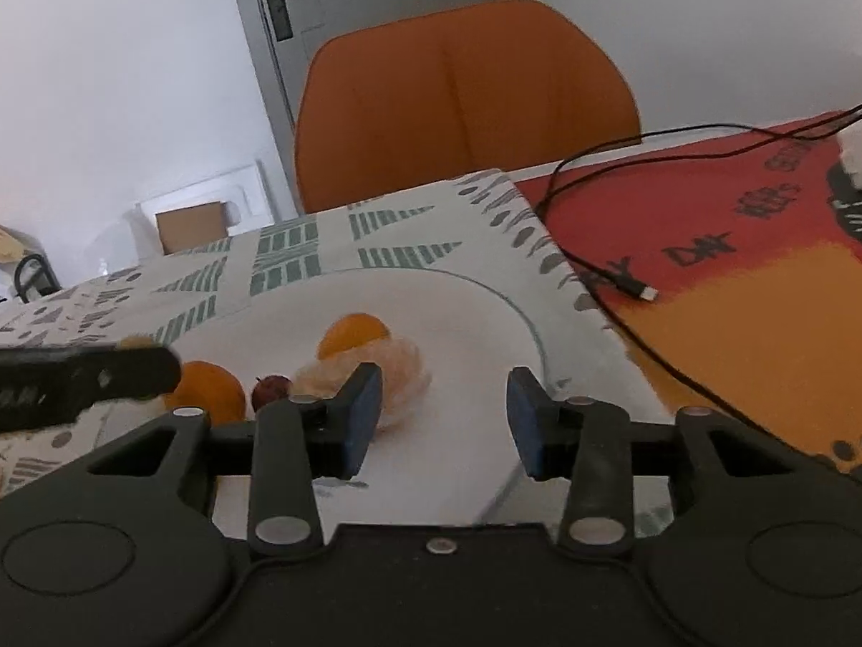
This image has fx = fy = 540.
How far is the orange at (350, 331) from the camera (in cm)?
24.9
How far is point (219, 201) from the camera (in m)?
1.624
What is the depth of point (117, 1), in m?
1.334
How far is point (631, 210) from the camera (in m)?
0.397
